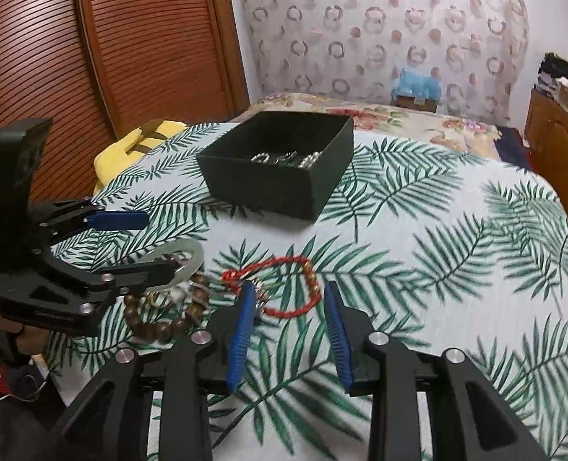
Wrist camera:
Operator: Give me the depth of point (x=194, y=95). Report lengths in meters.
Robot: approx. 1.078 m
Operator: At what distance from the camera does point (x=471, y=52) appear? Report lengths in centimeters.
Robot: approx. 115.7 cm
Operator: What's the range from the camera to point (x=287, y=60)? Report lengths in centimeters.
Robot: approx. 188.9 cm
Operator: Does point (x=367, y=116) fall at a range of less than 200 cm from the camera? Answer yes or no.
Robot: yes
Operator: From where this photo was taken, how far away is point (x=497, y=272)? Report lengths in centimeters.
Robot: approx. 15.7 cm
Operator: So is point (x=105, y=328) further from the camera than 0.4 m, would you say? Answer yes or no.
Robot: no
